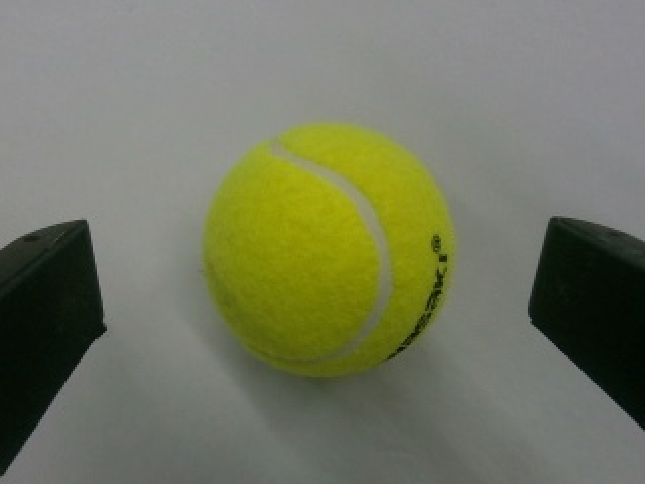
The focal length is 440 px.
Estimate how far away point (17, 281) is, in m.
0.066
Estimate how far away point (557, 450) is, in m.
0.131
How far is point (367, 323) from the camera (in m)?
0.095
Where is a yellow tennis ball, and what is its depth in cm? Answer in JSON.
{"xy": [329, 228], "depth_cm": 9.2}
